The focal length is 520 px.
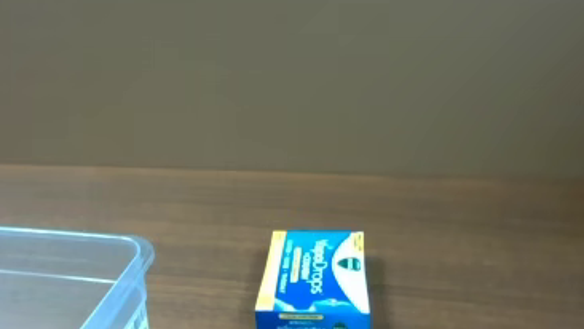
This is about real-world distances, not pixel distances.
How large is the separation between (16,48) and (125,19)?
6.13 inches

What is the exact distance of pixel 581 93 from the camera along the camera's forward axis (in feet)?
1.82

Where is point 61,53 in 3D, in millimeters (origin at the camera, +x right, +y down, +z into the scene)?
(-282, -135, 632)

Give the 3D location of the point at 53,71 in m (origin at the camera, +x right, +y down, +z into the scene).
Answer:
(-0.298, -0.116, 0.644)

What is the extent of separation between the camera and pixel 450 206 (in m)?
0.55

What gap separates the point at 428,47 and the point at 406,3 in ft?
0.17

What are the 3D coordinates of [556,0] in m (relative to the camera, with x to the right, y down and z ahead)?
(0.262, -0.162, 0.522)

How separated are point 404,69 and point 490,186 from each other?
0.17 m

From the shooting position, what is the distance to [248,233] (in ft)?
1.69

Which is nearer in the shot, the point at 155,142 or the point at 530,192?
the point at 530,192

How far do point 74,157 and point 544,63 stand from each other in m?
0.58

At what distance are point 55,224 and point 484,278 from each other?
433mm

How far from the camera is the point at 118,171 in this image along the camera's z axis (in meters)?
0.67

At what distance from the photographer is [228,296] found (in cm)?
42.2

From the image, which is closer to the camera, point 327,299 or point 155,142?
point 327,299

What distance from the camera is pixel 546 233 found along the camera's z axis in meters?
0.50

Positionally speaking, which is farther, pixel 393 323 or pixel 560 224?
pixel 560 224

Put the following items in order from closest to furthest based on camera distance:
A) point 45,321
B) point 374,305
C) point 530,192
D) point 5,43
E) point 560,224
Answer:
point 45,321 < point 374,305 < point 560,224 < point 530,192 < point 5,43

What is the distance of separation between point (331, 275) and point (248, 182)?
0.793 feet

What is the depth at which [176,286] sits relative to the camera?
0.44 meters

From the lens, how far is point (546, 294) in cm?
41.2

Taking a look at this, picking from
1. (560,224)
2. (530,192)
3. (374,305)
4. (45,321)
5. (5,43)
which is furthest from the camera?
(5,43)

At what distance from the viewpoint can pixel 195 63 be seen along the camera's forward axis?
0.61 m
